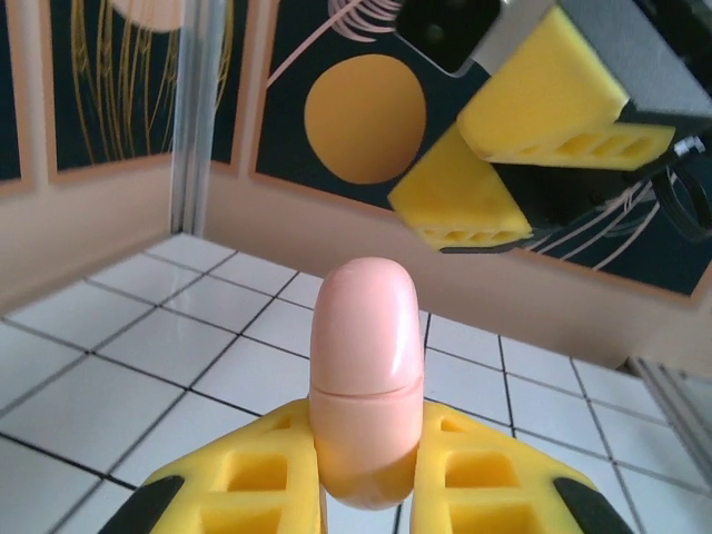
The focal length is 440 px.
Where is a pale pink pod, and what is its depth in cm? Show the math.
Location: (365, 356)
Opposite edges: (366, 257), (366, 507)
Size in the image = 507 - 257 = 250 px
Physical size ≈ 4.4 cm
Distance = focal length × physical size / size in the image = 440 × 4.4 / 250 = 7.7 cm
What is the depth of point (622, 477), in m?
0.41
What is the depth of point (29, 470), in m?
0.29
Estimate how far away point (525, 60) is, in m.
0.12
